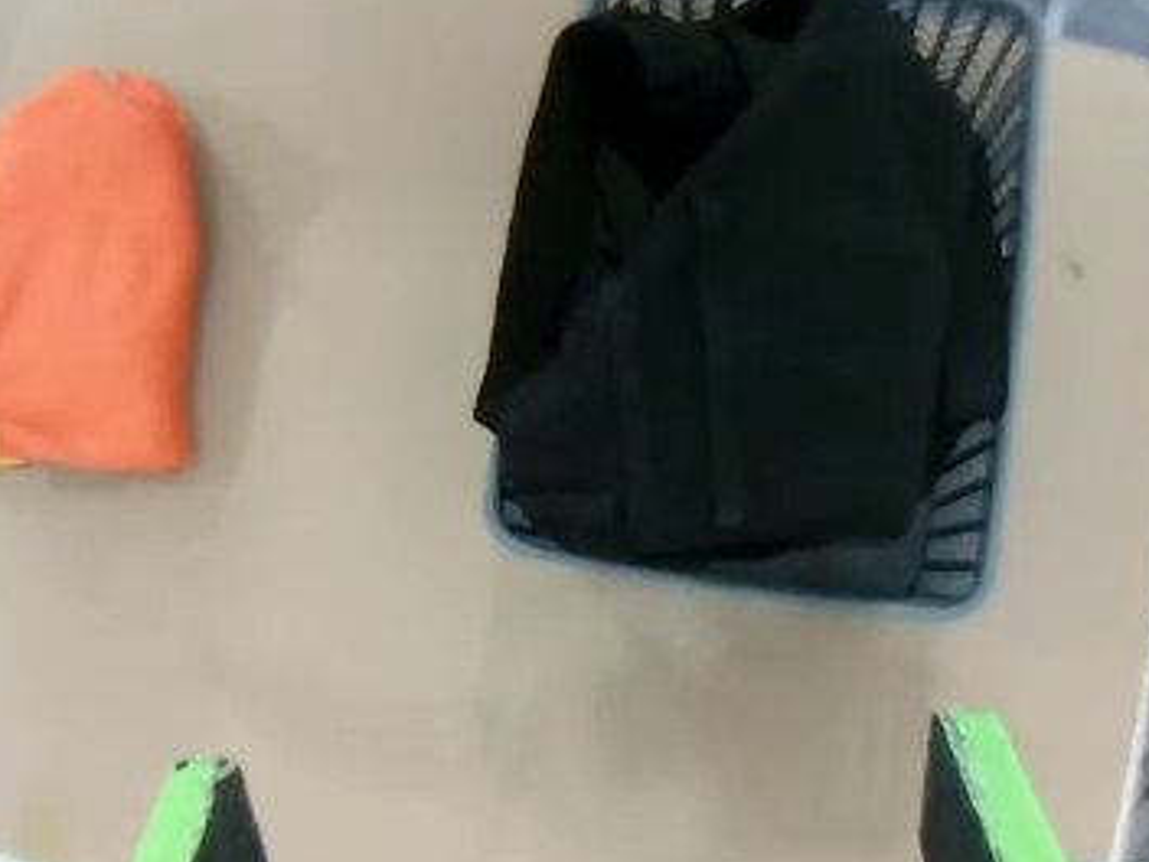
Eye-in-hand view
> Looking at the black cloth garment at x=755, y=292, how wide is it?
[A] 21.8cm
[B] 40.1cm
[A]
> The orange cloth — depth?
[A] 85.1cm
[B] 166.8cm
[C] 60.7cm
[D] 119.1cm
[C]
> camera to the black cloth garment at x=755, y=292 distance pls
[A] 30.0cm
[B] 44.8cm
[B]
